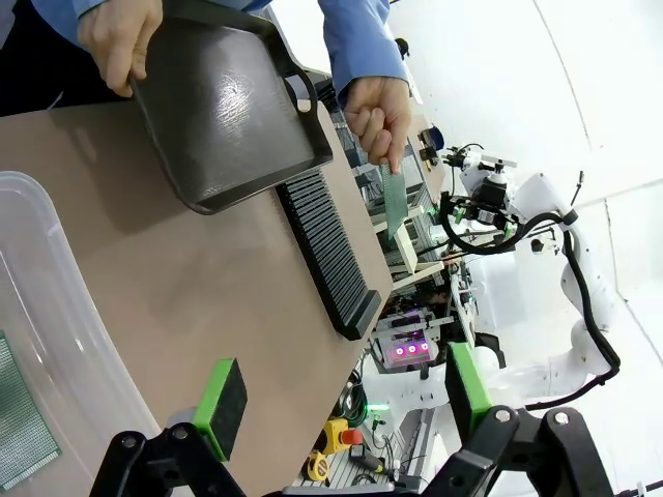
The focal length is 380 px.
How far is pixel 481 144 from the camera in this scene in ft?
12.57

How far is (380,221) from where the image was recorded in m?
2.23

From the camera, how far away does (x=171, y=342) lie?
0.40 m

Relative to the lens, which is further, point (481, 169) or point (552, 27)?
point (552, 27)

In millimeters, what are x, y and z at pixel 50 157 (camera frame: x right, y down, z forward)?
(-292, -100, 305)

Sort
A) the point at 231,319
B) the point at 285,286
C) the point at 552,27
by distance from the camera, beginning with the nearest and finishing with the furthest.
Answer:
the point at 231,319, the point at 285,286, the point at 552,27

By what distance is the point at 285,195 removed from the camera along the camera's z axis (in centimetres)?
69.4

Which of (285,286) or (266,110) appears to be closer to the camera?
(266,110)

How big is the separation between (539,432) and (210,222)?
491mm

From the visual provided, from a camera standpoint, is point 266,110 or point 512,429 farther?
point 266,110

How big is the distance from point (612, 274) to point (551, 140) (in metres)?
1.87

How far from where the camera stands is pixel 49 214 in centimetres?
21.0

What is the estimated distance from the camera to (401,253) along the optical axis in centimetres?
225.7

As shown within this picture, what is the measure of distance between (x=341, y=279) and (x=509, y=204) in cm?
40.3

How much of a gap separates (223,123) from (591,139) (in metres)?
4.31

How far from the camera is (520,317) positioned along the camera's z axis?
255.4cm

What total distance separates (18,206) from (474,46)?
4234 millimetres

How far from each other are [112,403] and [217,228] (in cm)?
31.3

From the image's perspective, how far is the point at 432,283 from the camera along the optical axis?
283.6 cm

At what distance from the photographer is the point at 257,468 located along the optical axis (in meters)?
0.45

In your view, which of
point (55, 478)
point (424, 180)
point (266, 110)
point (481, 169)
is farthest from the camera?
point (424, 180)

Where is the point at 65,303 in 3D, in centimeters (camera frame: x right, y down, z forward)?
(-20.1, 3.8, 23.3)

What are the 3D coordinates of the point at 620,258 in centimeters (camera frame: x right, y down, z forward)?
(354.9, 5.2, 365.8)
